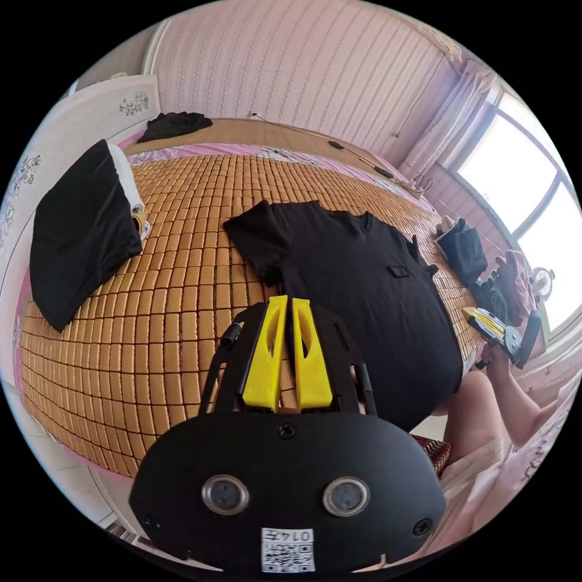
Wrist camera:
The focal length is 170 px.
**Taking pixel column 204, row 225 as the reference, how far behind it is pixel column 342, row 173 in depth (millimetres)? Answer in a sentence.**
Behind pixel column 204, row 225, at a greater camera distance, sits pixel column 342, row 173, by 393 mm.

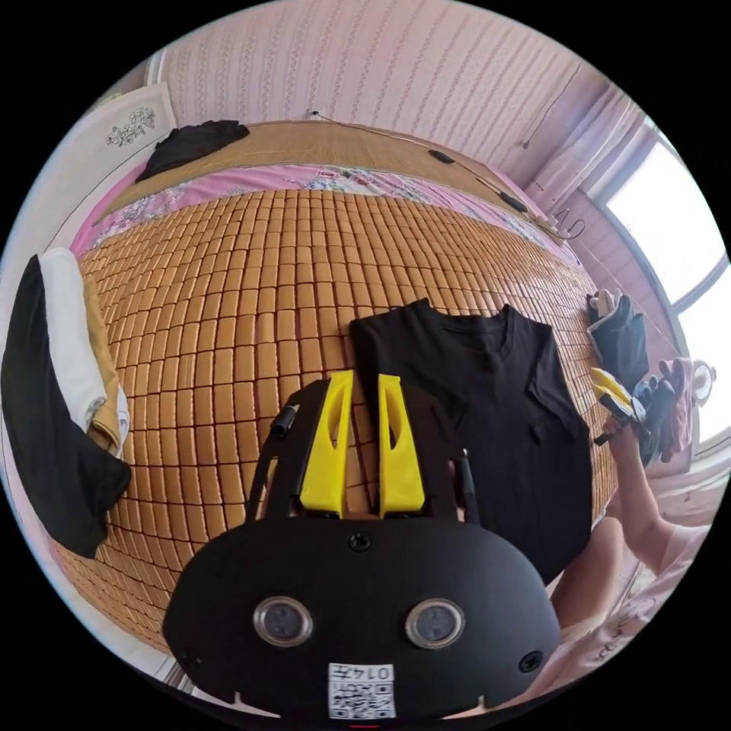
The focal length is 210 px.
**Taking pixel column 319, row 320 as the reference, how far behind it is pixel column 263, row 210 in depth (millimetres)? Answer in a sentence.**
Behind pixel column 319, row 320, at a greater camera distance, sits pixel column 263, row 210, by 52 mm.

